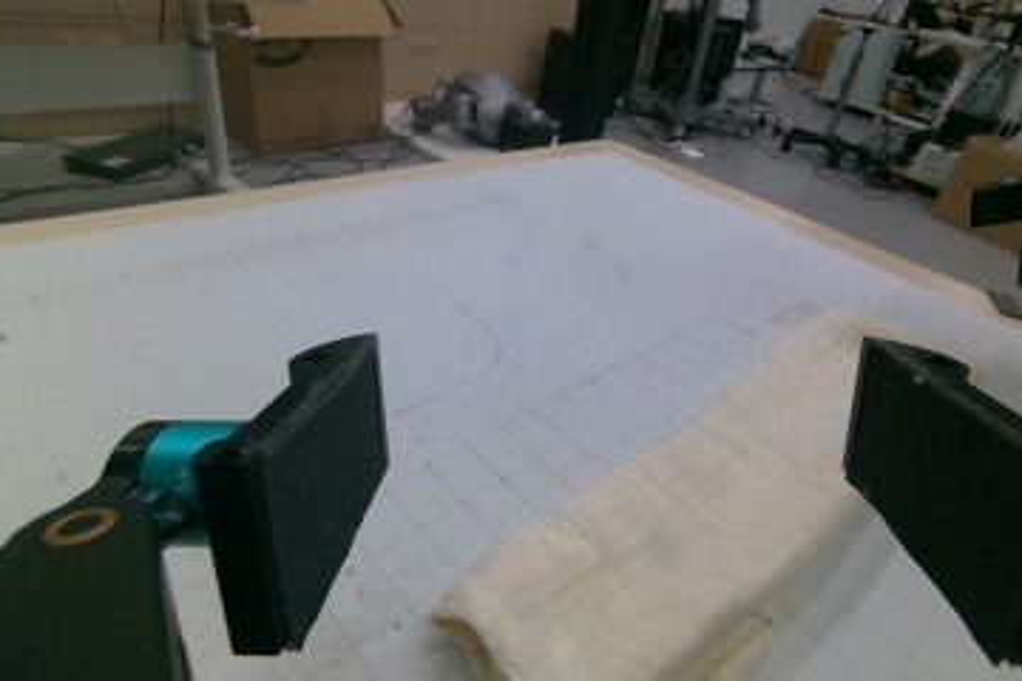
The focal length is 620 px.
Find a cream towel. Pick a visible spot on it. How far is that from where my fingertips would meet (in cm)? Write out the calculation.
Where the fingertips would meet: pixel (609, 381), depth ≈ 11.4 cm
Cream towel: pixel (625, 591), depth ≈ 19.6 cm
Forward = object depth - fingertip depth = 19.6 - 11.4 = 8.2 cm
Right of the fingertips ≈ 1.2 cm
Down from the fingertips ≈ 7.3 cm
Straight-line distance = sqrt(forward^2 + right^2 + down^2) = sqrt(8.2^2 + 1.2^2 + 7.3^2) = 11.0 cm
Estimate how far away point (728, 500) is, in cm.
23.2
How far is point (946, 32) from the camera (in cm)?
327.4
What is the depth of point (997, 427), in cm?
6.9
